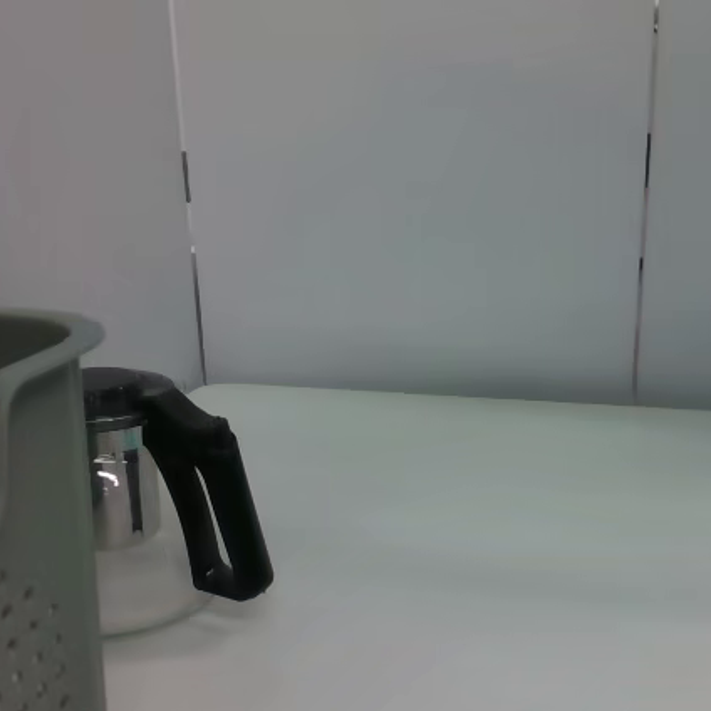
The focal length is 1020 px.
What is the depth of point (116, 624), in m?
0.50
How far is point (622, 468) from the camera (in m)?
0.69
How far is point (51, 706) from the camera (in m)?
0.29
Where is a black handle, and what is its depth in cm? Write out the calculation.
Pixel: (190, 443)
Endpoints: (171, 387), (245, 600)
Apparent size = √((245 - 171)² + (600 - 387)²) = 225 px
Real size ≈ 10.7 cm
Distance = focal length · real size / apparent size = 1020 · 10.7 / 225 = 48.5 cm
